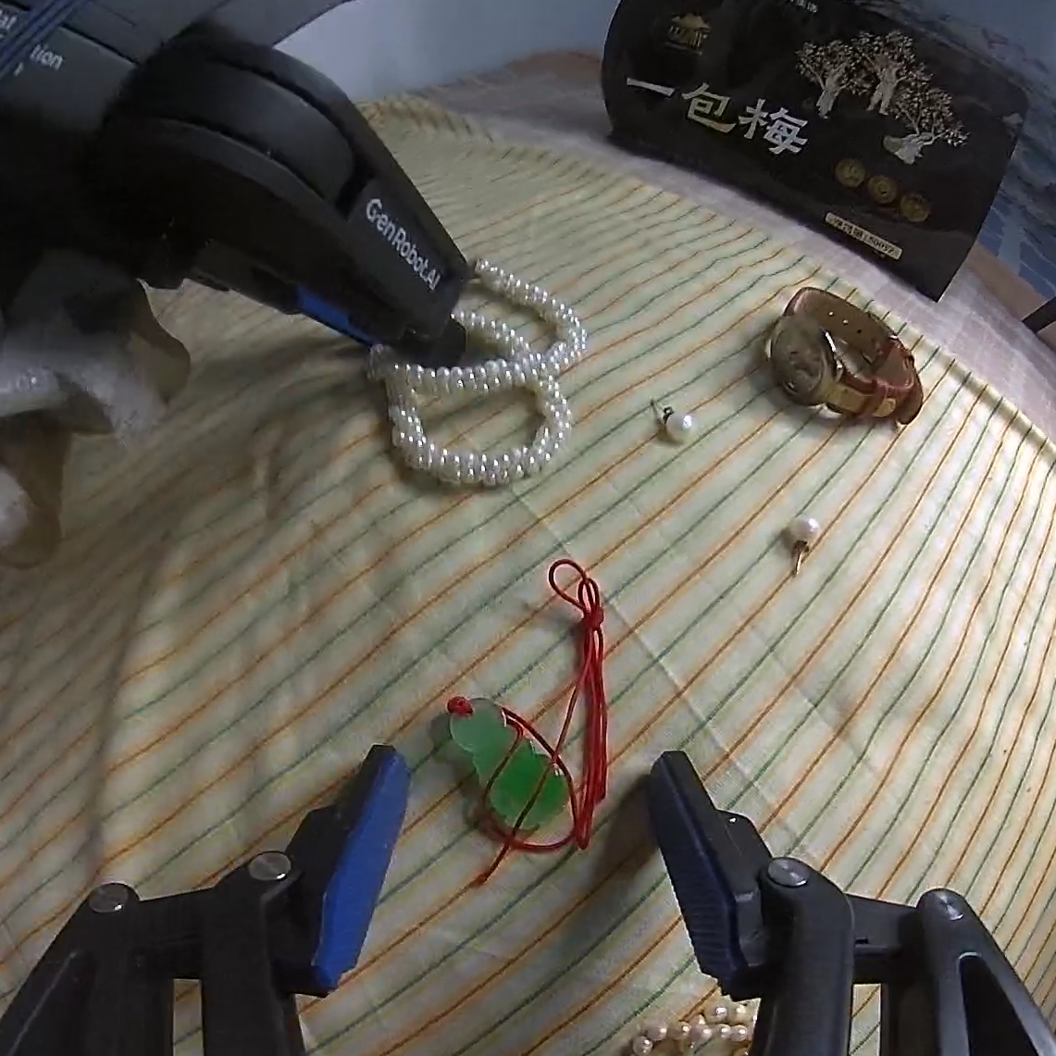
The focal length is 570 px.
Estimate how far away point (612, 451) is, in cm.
15.7
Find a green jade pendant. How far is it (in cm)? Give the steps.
Position in the image: (482, 737)
Opposite edges: (468, 715), (547, 820)
Size in the image = sqrt((547 - 468)**2 + (820 - 715)**2) = 131 px
Real size ~ 2.9 cm
Distance = focal length * real size / size in the image = 570 * 2.9 / 131 = 12.6 cm
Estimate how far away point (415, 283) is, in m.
0.096
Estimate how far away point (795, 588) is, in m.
0.140
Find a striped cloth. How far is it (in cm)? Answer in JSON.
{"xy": [256, 603], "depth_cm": 13.7}
